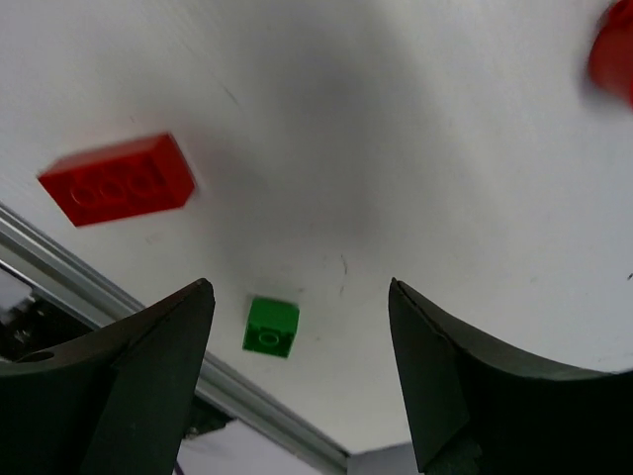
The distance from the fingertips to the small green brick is 4.2 in.
